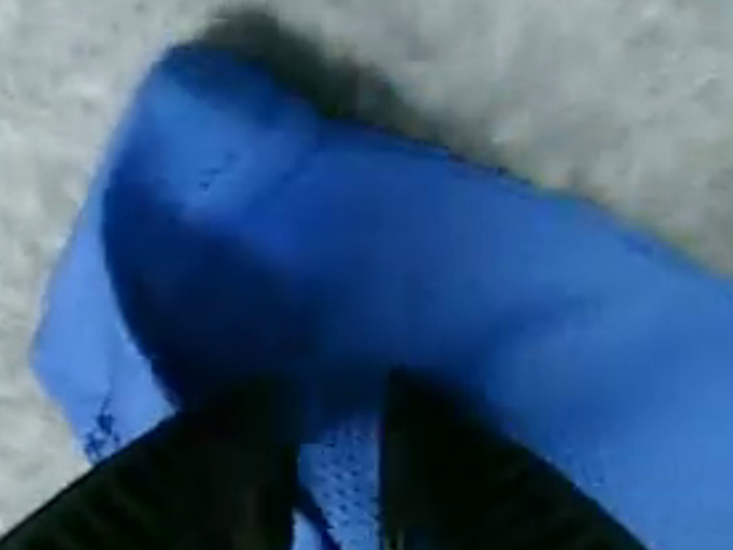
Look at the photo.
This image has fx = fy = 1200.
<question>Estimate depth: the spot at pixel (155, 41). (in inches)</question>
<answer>4.5 inches.</answer>
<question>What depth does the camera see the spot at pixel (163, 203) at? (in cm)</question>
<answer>11.8 centimetres.</answer>
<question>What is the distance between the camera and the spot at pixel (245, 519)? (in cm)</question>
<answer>11.9 centimetres.</answer>
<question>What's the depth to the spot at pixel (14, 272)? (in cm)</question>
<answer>13.6 centimetres.</answer>
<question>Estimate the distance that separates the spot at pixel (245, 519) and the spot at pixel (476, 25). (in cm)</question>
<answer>5.3 centimetres.</answer>
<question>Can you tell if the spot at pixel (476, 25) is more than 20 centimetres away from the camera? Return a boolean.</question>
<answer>False</answer>
